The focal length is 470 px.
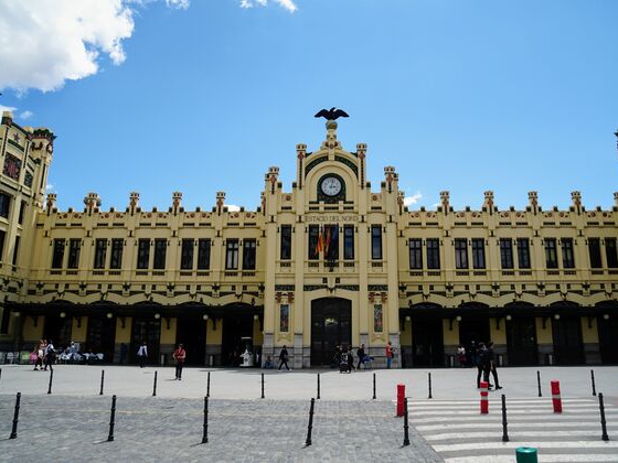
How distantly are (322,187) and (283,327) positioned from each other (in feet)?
37.0

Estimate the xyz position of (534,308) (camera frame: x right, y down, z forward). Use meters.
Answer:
(16.87, 5.74, 34.39)

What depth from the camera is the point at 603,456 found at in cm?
898

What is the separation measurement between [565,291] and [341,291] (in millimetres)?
18377

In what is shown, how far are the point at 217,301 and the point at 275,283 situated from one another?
6515 millimetres

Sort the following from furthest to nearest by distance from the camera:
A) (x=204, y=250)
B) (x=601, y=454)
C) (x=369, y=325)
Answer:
(x=204, y=250) > (x=369, y=325) > (x=601, y=454)

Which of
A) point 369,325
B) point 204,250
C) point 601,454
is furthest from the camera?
point 204,250

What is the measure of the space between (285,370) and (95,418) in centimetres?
1834

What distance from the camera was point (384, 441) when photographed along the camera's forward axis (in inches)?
414

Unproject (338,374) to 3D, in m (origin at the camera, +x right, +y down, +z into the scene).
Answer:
(1.77, 8.60, 28.06)

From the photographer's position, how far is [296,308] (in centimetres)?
3411

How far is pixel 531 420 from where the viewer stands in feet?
40.9

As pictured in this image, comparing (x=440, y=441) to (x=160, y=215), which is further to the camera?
(x=160, y=215)

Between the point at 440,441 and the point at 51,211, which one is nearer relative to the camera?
the point at 440,441

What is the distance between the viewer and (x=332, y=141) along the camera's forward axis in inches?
1478

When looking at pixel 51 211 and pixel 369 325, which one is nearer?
pixel 369 325

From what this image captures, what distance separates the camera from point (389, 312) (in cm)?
3404

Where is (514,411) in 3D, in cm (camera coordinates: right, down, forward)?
(617, 541, 1381)

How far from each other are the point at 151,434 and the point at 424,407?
8.40 metres

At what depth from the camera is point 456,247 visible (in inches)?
1512

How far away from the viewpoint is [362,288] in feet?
113

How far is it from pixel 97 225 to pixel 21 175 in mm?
6994

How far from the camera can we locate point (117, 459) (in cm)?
922
